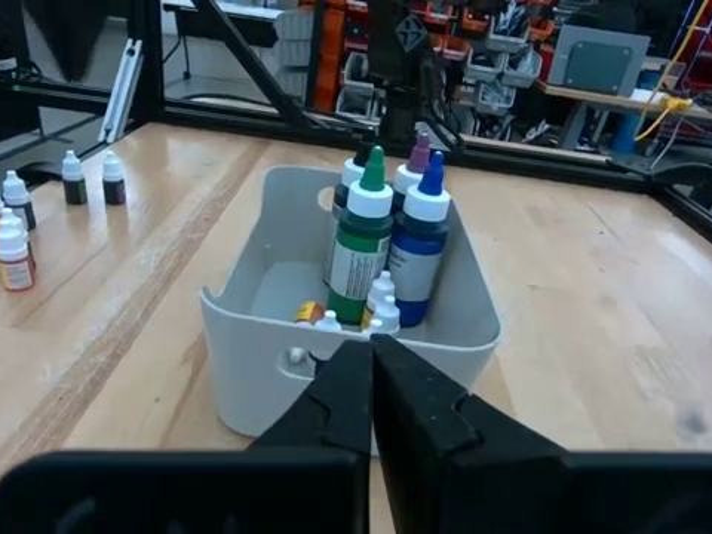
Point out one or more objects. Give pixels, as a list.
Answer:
- grey bin (285, 322)

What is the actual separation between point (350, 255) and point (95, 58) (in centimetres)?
27.9

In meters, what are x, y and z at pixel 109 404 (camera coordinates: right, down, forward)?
(-0.130, 0.072, 0.246)

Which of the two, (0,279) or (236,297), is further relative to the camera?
(0,279)

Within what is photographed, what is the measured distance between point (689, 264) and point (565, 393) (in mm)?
307

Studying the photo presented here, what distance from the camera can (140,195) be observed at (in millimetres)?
469

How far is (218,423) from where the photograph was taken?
0.248m

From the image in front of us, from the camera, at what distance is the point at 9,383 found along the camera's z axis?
0.806 feet

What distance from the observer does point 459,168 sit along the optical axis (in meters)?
0.692

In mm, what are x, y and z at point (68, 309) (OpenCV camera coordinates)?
(-188, 28, 305)

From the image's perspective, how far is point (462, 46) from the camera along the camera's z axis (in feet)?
6.098

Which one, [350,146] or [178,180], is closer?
[178,180]

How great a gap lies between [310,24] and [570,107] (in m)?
1.222

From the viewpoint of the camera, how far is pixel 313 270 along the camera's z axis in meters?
0.391

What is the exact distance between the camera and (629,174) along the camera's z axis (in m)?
0.714

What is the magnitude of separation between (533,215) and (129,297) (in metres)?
0.449

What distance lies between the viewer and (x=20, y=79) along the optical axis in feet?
2.157
